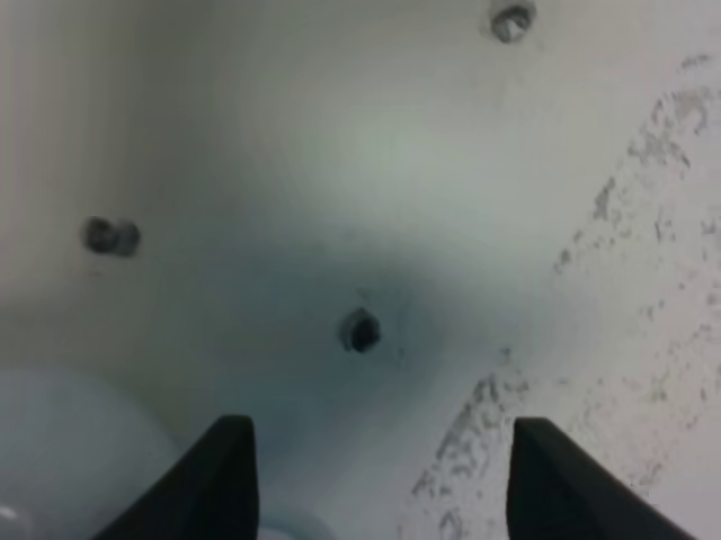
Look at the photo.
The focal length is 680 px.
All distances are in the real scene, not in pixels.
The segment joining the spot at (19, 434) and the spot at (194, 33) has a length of 11.6 centimeters.
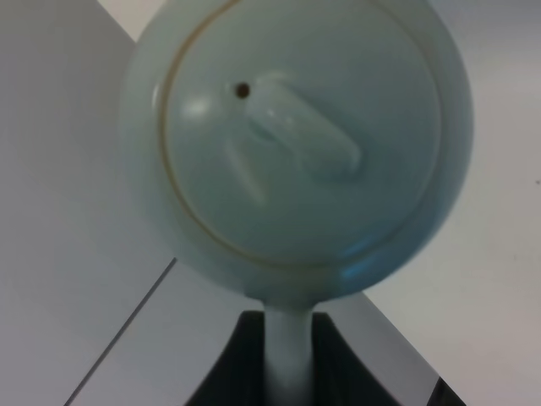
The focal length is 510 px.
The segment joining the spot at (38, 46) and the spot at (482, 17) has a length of 31.1 centimeters.
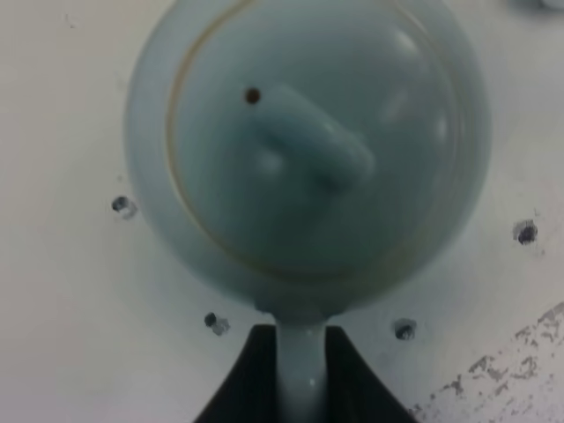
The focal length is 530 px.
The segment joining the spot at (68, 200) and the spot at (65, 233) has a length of 1.5 centimeters.
